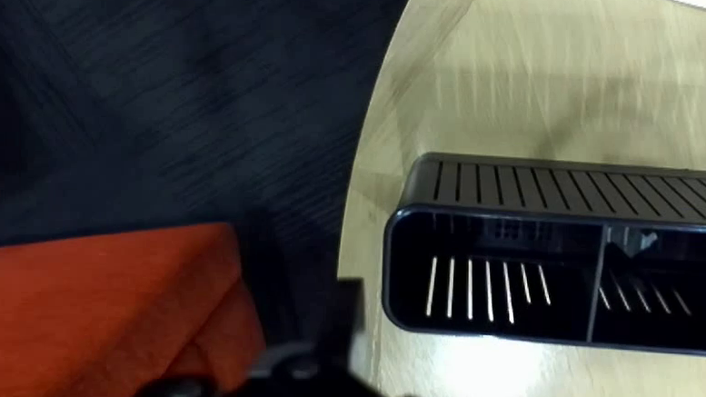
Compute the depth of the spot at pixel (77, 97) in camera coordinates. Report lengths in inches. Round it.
39

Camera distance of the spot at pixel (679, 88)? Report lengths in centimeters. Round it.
36

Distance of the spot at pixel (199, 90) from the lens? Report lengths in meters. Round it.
0.94

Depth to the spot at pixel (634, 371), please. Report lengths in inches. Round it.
16

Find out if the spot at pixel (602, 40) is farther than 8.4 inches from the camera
Yes.

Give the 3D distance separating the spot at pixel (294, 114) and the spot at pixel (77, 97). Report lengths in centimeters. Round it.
31

